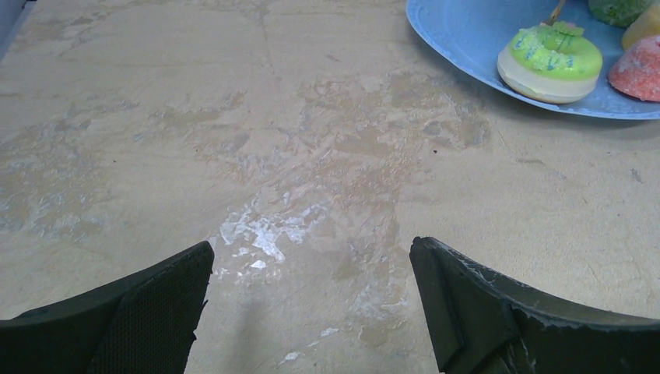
Input: Looking at the gripper, is the green doughnut @ column 551, row 51 off to its left or its right?
Options: right | left
Output: right
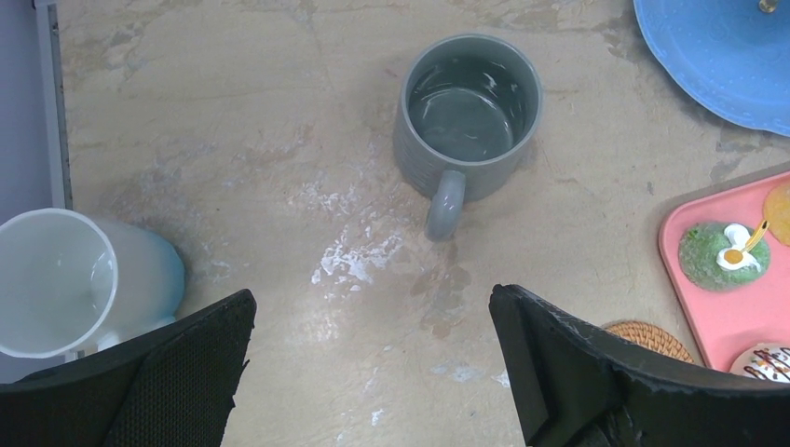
Input: Looking at the gripper, is the grey-green mug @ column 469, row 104 off to its left or its right?
Options: right | left
Output: right
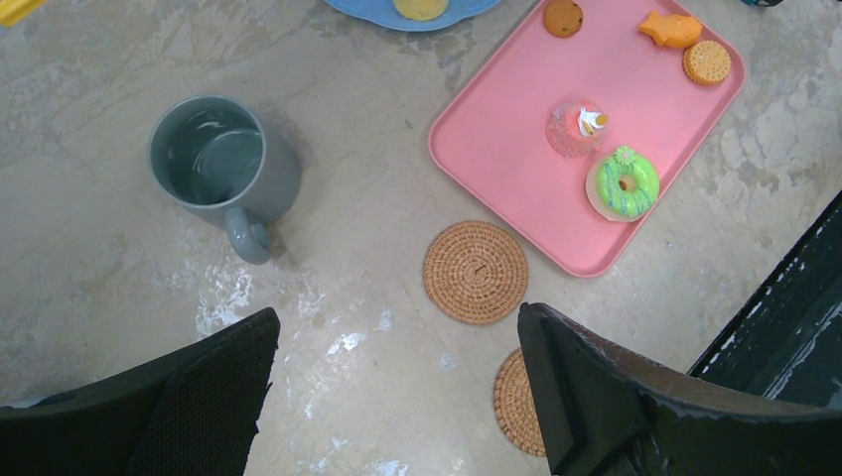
Input: Looking at the gripper, is the pink tray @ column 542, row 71 off to its left or its right?
Options: right | left
Output: right
